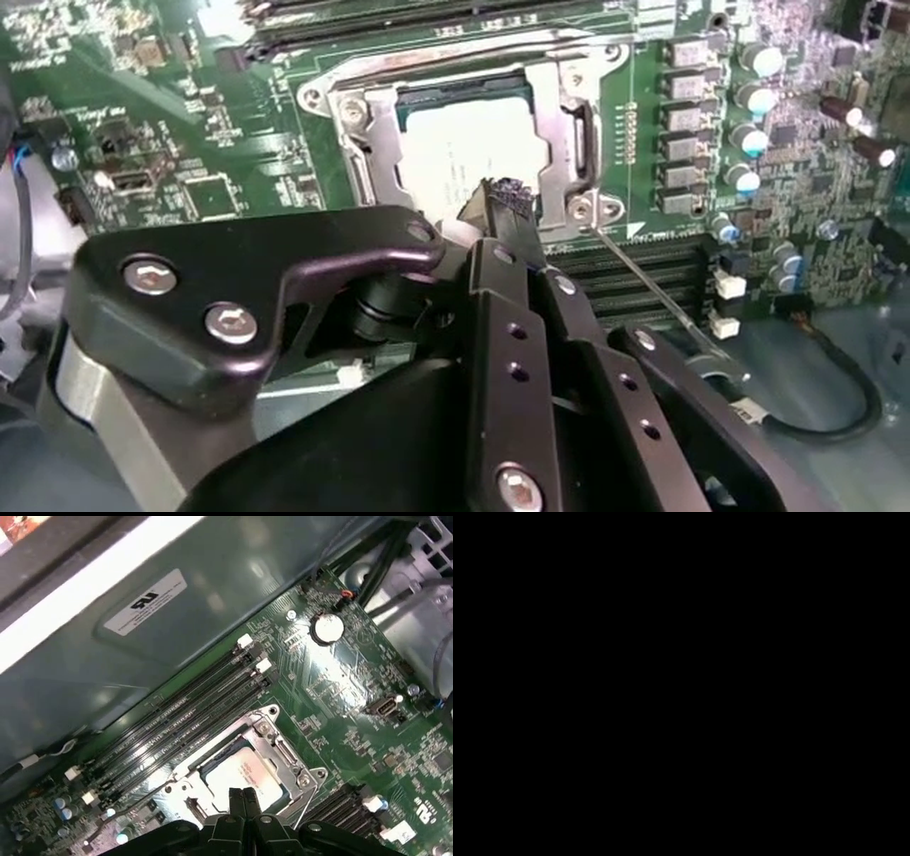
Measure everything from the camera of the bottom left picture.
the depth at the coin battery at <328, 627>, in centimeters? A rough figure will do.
19 cm
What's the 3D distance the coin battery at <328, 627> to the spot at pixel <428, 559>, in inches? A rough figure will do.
4 in
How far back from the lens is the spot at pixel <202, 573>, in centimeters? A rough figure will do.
10 cm
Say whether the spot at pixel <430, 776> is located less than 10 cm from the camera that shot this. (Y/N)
N
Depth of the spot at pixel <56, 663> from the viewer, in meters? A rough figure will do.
0.09 m
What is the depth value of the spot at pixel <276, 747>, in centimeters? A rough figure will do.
19 cm
